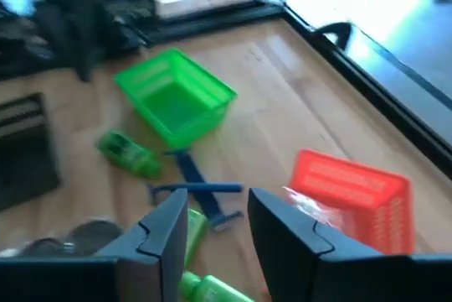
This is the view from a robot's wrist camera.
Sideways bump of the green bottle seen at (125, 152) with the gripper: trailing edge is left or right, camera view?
right
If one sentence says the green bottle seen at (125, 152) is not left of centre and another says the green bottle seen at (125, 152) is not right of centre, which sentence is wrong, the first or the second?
the first
